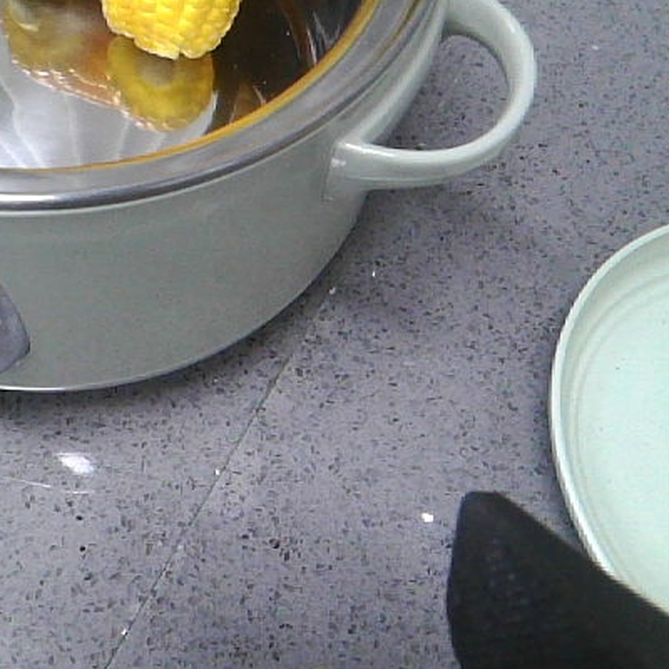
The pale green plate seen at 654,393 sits 26.8 cm from the gripper's fingertips.
